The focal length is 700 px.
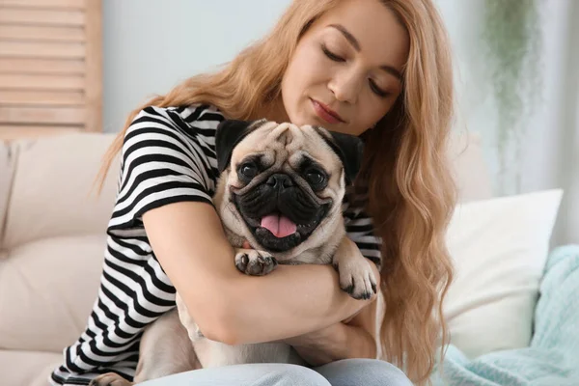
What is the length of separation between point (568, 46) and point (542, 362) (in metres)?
1.97

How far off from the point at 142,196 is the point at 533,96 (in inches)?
99.0

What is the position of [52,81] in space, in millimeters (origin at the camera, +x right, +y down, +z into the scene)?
(-931, -438, 2760)

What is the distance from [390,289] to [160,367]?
57 cm

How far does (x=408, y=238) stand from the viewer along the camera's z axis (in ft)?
4.90

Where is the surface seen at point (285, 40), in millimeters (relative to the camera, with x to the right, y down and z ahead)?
(-9, -319, 1466)

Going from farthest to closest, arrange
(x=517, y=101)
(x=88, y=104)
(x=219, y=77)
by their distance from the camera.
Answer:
1. (x=517, y=101)
2. (x=88, y=104)
3. (x=219, y=77)

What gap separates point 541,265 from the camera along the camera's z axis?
6.91 feet

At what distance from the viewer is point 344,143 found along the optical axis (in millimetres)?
1235

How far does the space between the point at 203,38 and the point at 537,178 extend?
1.69 metres

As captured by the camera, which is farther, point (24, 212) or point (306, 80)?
point (24, 212)

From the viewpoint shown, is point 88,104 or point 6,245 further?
point 88,104

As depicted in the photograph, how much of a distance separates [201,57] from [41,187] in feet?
3.37

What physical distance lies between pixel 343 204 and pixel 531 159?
2.06 m

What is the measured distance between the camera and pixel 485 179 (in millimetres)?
2400

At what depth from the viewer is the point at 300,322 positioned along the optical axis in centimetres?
116

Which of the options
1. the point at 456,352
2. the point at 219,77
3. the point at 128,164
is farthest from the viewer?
the point at 456,352

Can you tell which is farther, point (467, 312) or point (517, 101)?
point (517, 101)

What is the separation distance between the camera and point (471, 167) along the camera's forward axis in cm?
235

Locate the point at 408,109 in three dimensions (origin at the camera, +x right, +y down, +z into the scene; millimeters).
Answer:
(243, -170, 1429)

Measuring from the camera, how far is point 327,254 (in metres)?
1.29

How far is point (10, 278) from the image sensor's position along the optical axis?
1988 mm

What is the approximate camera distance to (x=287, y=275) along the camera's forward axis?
1144 mm
